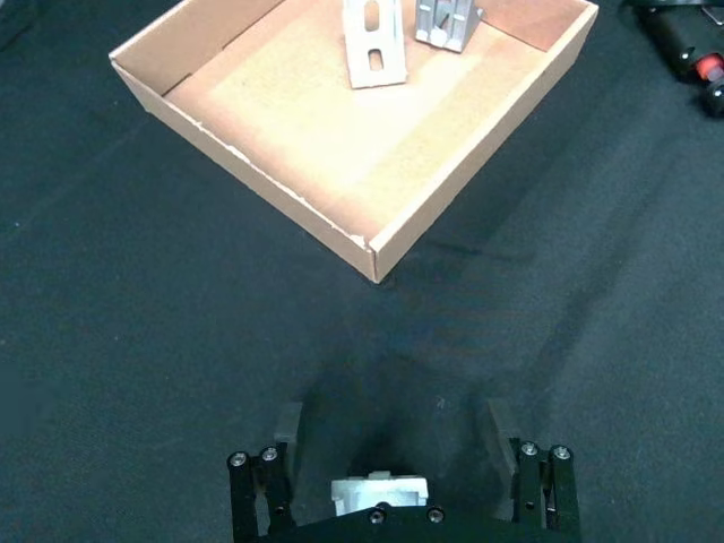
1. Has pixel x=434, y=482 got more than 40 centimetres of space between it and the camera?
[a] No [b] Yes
a
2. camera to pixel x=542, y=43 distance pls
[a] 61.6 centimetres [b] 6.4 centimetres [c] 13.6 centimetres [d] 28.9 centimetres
d
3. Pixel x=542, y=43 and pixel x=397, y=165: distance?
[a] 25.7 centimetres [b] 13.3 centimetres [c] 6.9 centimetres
b
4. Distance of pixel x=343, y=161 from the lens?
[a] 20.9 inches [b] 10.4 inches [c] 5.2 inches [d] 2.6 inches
b
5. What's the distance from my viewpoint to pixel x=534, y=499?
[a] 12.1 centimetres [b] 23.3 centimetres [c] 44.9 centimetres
a
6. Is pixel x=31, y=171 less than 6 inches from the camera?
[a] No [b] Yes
a
